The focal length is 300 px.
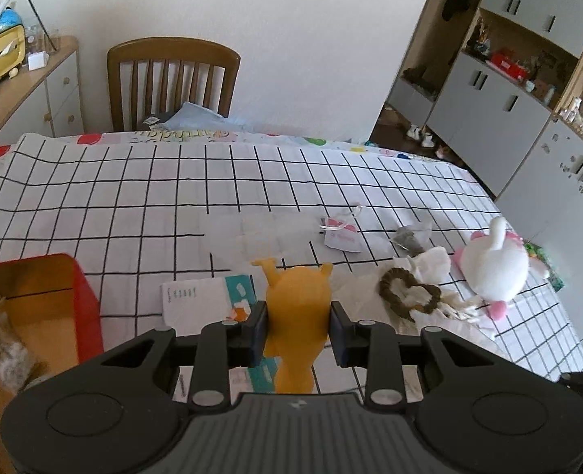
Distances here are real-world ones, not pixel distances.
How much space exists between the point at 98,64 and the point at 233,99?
0.55 metres

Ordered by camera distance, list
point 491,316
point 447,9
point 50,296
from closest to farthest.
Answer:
point 50,296 < point 491,316 < point 447,9

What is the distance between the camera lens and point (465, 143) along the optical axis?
208.8 cm

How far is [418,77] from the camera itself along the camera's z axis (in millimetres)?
2504

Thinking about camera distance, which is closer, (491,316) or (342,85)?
(491,316)

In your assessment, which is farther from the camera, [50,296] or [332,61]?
[332,61]

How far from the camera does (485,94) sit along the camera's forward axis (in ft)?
5.90

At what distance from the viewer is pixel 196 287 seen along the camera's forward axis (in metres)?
0.26

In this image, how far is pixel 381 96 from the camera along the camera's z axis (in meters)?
1.25

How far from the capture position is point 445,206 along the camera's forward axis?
19.42 inches

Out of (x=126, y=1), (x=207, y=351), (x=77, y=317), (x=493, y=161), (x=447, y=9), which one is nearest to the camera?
(x=207, y=351)

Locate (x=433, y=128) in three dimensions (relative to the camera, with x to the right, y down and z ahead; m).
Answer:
(1.272, -0.970, 2.395)

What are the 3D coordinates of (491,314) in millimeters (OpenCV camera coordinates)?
(268, 104, 336)

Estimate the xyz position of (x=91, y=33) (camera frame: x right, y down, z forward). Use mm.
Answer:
(-676, -680, 676)

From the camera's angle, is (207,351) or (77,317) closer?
(207,351)

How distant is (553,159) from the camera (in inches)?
54.29

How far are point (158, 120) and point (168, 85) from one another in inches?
6.32

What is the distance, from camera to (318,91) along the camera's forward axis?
1158 millimetres

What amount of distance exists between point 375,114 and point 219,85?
773 millimetres

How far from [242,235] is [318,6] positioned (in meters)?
0.99

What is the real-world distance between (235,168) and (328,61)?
0.91 meters

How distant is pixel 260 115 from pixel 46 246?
41.25 inches

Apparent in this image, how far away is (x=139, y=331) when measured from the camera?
23.8 cm
